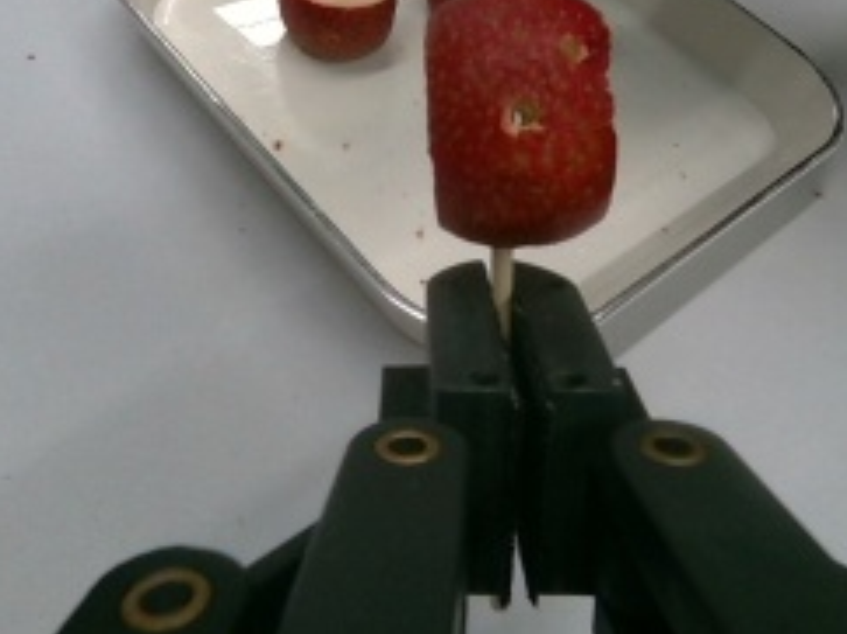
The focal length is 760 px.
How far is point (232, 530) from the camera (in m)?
0.125
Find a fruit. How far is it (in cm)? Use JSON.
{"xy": [523, 138], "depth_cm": 8.0}
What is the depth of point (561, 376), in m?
0.076
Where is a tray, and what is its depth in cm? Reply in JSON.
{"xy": [729, 103], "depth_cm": 21.7}
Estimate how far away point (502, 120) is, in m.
0.080
